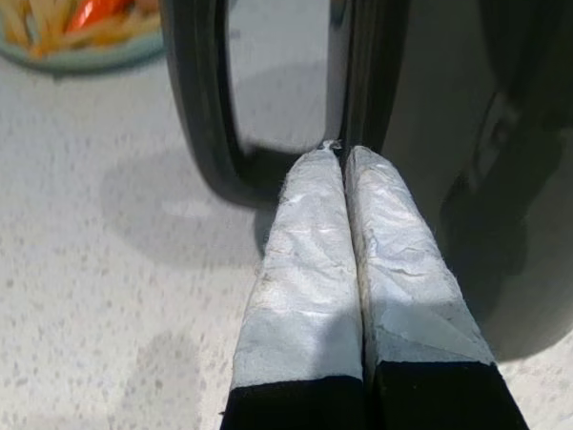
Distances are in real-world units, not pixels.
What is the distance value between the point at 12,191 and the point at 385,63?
0.260 metres

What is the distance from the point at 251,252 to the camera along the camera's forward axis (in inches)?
13.25

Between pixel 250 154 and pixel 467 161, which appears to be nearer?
pixel 467 161

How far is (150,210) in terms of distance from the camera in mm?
355

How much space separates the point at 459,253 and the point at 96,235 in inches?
8.02

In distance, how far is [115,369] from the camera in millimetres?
301

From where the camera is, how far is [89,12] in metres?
0.426

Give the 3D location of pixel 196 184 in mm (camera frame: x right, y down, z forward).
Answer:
(-53, -18, 365)

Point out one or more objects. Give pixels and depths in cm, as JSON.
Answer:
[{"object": "kettle", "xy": [515, 88], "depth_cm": 17.6}, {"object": "handle", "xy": [194, 39], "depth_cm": 19.3}]

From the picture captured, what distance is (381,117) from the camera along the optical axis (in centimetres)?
21.7

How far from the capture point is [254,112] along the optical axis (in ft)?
1.298

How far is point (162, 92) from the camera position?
410mm

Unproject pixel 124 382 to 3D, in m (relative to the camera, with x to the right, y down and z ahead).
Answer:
(-0.078, 0.081, 0.297)

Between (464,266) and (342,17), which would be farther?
(464,266)

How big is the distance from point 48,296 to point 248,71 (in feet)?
0.638

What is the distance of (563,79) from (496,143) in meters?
0.031

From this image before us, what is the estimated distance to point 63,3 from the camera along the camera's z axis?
0.442 meters

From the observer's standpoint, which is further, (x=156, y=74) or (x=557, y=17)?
(x=156, y=74)
